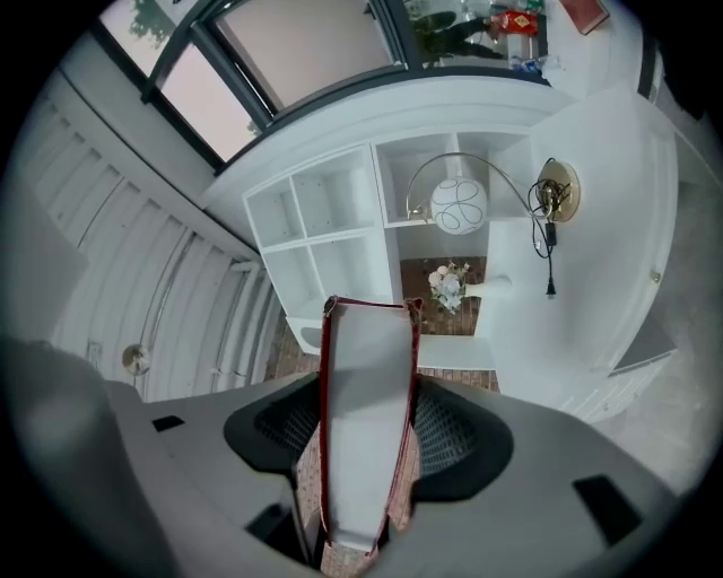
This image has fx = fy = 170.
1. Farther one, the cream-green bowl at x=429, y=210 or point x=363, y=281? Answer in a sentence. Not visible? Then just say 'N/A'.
N/A
